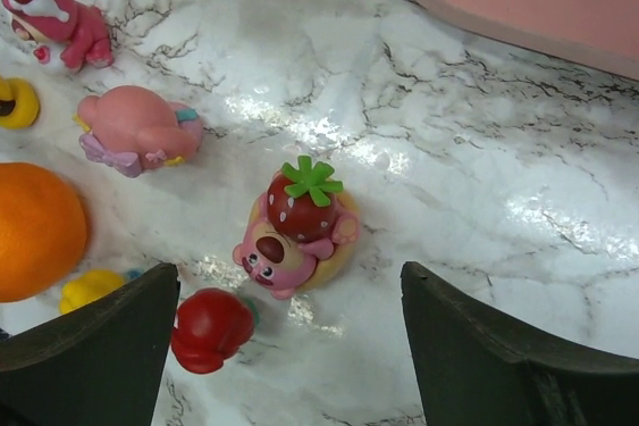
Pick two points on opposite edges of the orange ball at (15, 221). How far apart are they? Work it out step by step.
Real size ≈ 7.3 cm
Edges: (15, 163), (15, 301)
Size in the image = 301 − 163 = 138 px
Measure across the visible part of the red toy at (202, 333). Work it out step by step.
Real size ≈ 3.7 cm
Edges: (177, 358), (238, 299)
Size in the image = √((238 − 177)² + (358 − 299)²) = 85 px
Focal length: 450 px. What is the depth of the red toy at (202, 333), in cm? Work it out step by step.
Distance = focal length × real size / size in the image = 450 × 3.7 / 85 = 19.6 cm
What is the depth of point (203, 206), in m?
0.249
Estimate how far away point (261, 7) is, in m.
0.244
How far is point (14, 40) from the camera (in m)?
0.289
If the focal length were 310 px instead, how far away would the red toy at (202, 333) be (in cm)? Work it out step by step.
Distance = focal length × real size / size in the image = 310 × 3.7 / 85 = 13.5 cm
